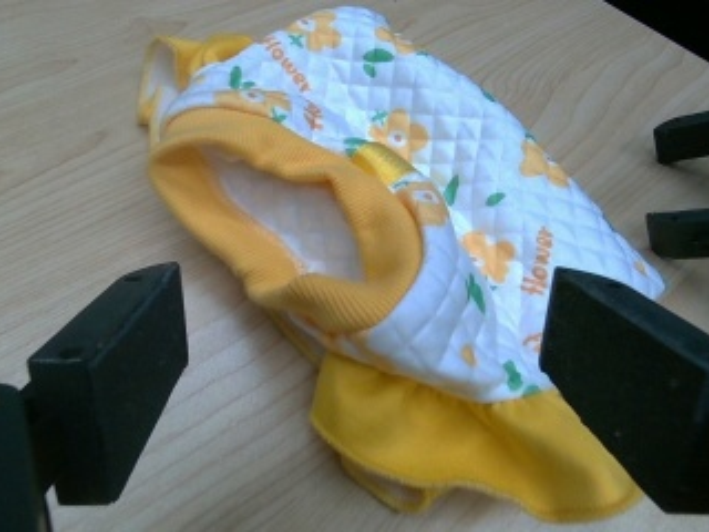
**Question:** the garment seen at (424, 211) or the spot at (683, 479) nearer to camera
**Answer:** It's the spot at (683, 479).

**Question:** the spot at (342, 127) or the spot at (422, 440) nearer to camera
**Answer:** It's the spot at (422, 440).

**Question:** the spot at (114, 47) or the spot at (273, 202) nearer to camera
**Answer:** It's the spot at (273, 202).

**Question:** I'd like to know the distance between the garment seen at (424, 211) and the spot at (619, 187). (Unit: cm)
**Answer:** Best guess: 15.6 cm.

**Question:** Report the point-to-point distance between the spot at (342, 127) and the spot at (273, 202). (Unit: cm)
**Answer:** About 4.9 cm.

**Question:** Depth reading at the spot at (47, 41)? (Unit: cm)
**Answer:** Roughly 24.2 cm.

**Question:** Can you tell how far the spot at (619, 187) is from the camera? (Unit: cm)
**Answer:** I'd estimate 26.3 cm.

